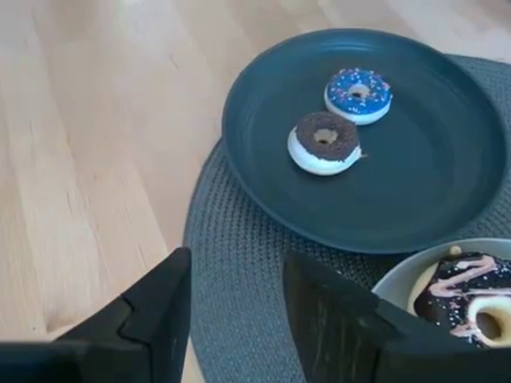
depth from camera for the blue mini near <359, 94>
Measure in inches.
around 11.4 inches
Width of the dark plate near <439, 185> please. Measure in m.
around 0.193 metres
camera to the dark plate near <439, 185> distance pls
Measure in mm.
around 261 millimetres
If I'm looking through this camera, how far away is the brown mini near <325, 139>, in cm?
around 27.3 centimetres
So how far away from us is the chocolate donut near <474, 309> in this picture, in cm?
around 20.4 centimetres
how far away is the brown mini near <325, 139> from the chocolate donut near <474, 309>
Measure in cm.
around 14.0 centimetres
